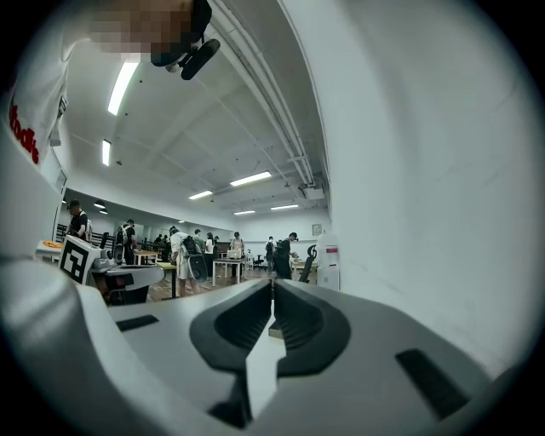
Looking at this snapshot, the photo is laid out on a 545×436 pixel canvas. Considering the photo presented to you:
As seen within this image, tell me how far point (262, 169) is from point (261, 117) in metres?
1.779

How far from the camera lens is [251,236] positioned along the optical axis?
19.038 ft

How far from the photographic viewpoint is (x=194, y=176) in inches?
164.00

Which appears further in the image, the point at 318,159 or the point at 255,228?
the point at 255,228

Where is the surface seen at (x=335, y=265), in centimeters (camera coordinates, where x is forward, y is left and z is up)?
(154.9, -81.1, -64.2)

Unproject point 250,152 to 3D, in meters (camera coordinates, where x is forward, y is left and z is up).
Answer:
(3.228, 0.616, 1.724)

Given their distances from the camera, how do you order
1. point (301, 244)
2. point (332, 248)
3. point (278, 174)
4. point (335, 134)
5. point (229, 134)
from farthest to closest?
point (301, 244), point (278, 174), point (229, 134), point (332, 248), point (335, 134)

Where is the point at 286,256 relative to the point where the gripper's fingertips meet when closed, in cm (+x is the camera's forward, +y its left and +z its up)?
(197.6, -22.1, -61.4)

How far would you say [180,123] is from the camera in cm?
215.5

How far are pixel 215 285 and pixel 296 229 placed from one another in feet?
12.341

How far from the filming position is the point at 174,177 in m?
4.077

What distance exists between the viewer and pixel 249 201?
5.918 metres

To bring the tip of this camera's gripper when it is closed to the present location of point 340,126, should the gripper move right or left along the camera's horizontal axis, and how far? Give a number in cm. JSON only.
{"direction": "right", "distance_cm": 27.4}

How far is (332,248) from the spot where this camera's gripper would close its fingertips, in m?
1.716

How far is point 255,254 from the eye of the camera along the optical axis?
565.8cm

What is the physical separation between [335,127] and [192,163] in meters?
4.302

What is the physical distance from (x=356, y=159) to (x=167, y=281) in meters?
4.505

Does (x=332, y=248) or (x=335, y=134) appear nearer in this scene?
(x=335, y=134)

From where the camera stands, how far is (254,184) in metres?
4.655

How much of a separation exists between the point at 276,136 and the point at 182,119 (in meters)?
2.188

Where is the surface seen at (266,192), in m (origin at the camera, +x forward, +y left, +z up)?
(5.283, 0.315, 0.996)

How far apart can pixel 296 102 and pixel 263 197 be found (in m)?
4.140

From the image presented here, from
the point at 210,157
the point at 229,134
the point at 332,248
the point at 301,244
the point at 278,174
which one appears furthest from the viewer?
the point at 301,244

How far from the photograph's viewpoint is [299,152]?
2110 mm

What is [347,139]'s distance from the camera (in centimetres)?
37.0

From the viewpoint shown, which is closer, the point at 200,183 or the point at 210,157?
the point at 210,157

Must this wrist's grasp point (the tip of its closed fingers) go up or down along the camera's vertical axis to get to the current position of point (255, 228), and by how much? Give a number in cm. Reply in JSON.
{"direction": "down", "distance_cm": 49.3}
